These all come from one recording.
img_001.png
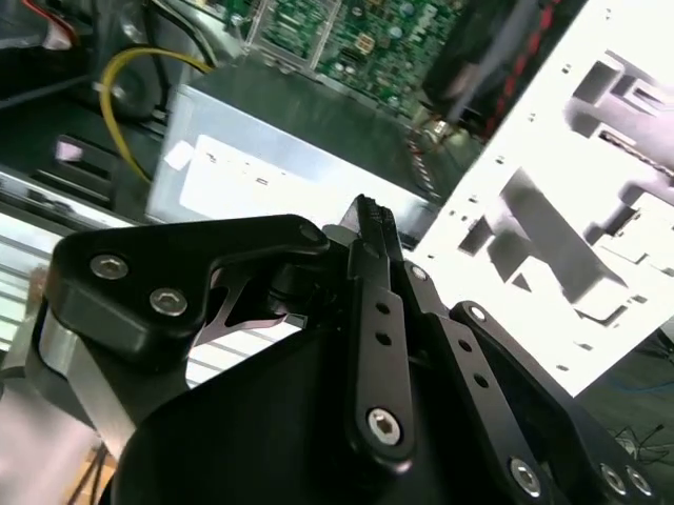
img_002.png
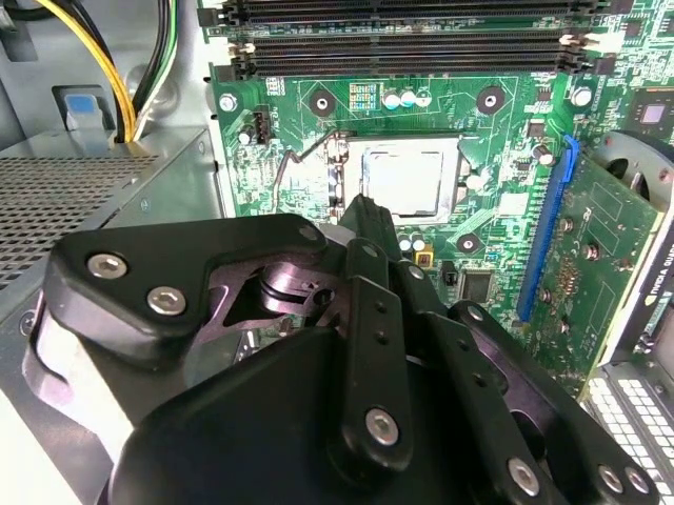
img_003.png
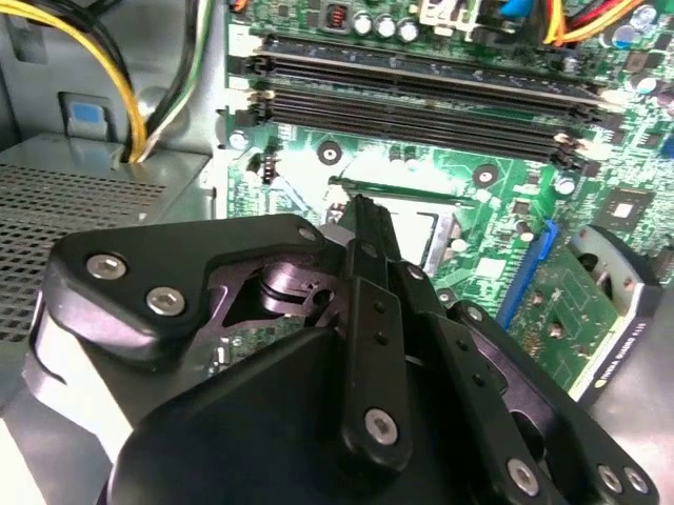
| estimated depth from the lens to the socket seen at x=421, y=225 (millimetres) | 210 |
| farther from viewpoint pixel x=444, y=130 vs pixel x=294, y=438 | pixel x=444, y=130 |
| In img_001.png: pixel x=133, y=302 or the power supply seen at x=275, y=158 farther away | power supply seen at x=275, y=158 |
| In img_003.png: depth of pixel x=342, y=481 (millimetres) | 60 |
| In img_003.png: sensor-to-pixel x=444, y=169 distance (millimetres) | 200 |
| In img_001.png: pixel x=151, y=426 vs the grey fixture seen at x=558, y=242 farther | grey fixture seen at x=558, y=242 |
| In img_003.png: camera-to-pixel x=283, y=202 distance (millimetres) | 213 |
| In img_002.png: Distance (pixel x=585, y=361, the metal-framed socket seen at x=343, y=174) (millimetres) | 136 |
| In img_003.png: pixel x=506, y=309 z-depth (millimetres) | 235 |
